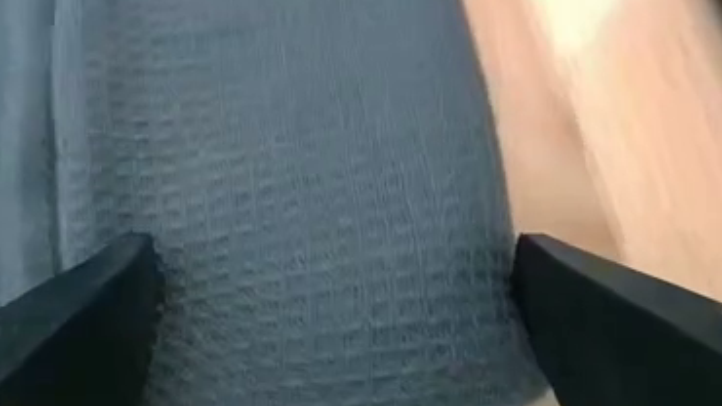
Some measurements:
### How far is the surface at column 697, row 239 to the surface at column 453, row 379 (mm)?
66

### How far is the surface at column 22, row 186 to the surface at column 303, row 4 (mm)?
69

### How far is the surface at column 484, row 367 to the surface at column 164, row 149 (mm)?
70

